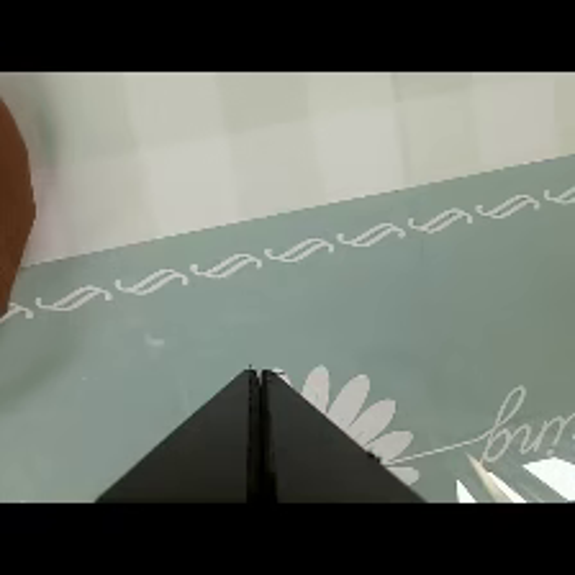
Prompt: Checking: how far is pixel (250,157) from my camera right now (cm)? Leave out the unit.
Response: 27.4

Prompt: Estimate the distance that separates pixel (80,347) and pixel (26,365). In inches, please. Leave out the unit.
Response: 1.0

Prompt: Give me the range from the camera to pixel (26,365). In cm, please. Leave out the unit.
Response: 27.4

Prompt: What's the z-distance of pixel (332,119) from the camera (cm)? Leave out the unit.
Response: 27.7

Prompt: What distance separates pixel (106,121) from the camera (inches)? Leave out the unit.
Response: 10.4

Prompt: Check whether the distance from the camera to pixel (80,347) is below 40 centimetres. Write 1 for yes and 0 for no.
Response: 1

